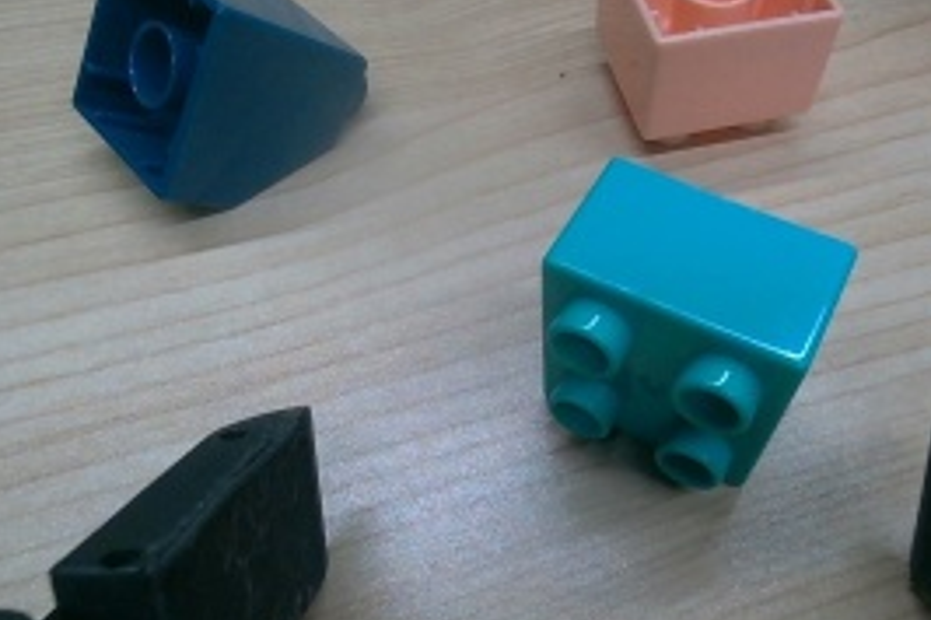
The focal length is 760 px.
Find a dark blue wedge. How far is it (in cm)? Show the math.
Location: (215, 85)
Opposite edges: (75, 101), (362, 101)
Span in the image = 362 - 75 = 287 px
True span: about 4.7 cm
Distance from the camera = focal length * true span / span in the image = 760 * 4.7 / 287 = 12.4 cm
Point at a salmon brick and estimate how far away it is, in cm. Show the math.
Location: (715, 50)
Opposite edges: (610, 66), (824, 66)
Span in the image = 824 - 610 = 214 px
True span: about 3.7 cm
Distance from the camera = focal length * true span / span in the image = 760 * 3.7 / 214 = 13.1 cm
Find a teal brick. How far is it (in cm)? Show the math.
Location: (698, 320)
Opposite edges: (545, 272), (803, 381)
Span in the image = sqrt((803 - 545)^2 + (381 - 272)^2) = 280 px
True span: about 3.1 cm
Distance from the camera = focal length * true span / span in the image = 760 * 3.1 / 280 = 8.4 cm
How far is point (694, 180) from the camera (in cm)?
13.6
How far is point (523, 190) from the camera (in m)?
0.135
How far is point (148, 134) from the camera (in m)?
0.127
